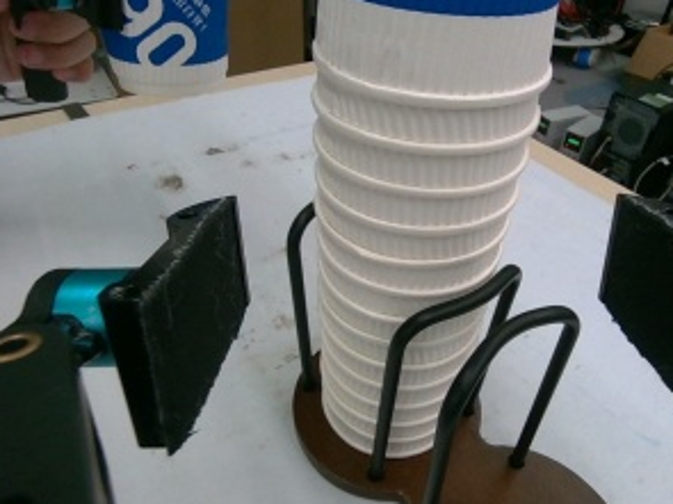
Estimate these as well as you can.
Which is the more distant of the point at (x=263, y=229) and the point at (x=669, y=176)? -> The point at (x=669, y=176)
whats closer to the camera the point at (x=459, y=197) or the point at (x=215, y=329) -> The point at (x=215, y=329)
Report the depth value at the point at (x=256, y=62). -> 1.793 meters
distance camera the point at (x=423, y=464) -> 0.252 meters
I want to know how far the point at (x=158, y=242) is from the camera. -> 0.410 meters
The point at (x=263, y=229) is how far from the point at (x=459, y=197)? -> 0.286 meters
